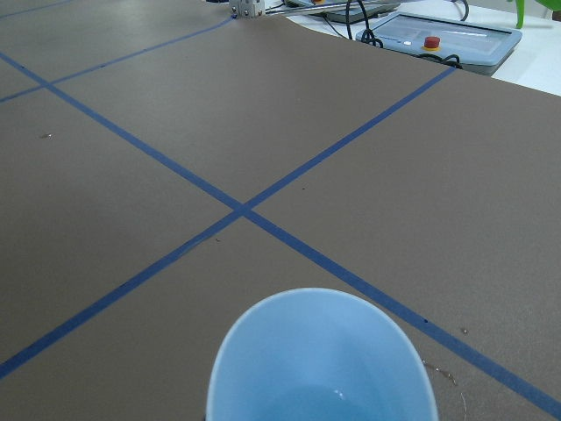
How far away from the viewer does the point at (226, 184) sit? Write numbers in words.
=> Thirty-eight centimetres.
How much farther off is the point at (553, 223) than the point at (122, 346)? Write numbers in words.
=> Seven centimetres.
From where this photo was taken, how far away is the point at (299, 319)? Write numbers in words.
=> Eighteen centimetres.
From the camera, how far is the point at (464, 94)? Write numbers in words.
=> Fifty centimetres.
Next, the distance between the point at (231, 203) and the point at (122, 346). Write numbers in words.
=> Fifteen centimetres.
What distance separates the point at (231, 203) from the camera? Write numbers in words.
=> Thirty-six centimetres.
